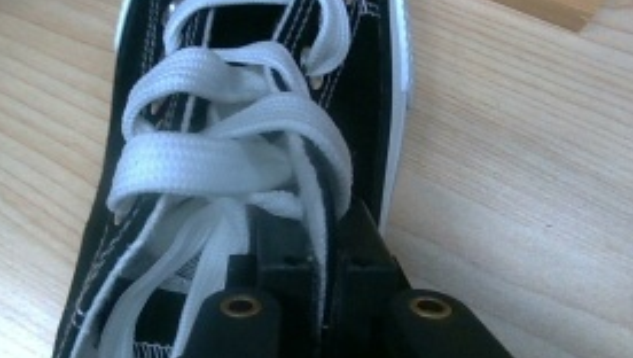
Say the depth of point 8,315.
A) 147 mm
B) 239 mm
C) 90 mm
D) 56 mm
A
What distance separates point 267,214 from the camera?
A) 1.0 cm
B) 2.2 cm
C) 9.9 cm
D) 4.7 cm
C
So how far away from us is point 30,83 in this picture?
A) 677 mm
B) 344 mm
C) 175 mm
C
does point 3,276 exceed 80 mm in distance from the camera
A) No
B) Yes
B
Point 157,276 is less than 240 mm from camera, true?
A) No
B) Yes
B
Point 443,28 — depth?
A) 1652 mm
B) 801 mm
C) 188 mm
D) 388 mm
C
